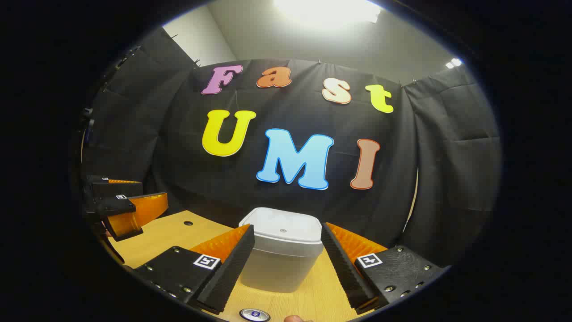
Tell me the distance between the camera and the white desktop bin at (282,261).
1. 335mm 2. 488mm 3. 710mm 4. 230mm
4.
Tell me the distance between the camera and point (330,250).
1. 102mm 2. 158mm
1.
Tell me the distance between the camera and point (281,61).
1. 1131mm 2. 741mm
2.
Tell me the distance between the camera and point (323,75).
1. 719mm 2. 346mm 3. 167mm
1.
